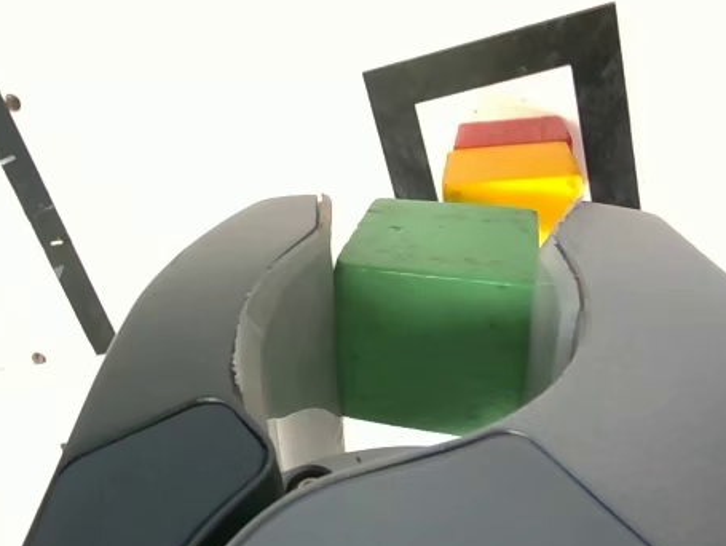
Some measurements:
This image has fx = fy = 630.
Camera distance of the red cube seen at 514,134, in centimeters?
23.3
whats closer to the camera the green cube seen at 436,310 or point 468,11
green cube seen at 436,310
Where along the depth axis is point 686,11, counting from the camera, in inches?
8.9
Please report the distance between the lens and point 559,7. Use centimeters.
23.2
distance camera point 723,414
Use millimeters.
64
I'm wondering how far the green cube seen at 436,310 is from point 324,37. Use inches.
6.9
